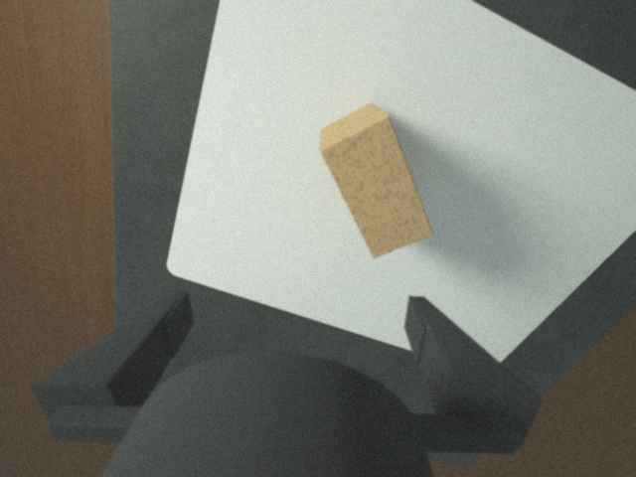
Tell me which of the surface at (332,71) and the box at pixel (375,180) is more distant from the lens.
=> surface at (332,71)
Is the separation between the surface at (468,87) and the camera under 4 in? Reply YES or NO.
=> NO
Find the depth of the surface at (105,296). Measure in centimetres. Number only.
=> 144.4
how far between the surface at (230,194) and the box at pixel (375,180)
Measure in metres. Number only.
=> 0.138
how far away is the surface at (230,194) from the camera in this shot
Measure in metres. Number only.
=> 0.268
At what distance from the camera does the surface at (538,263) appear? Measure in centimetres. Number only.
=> 29.6
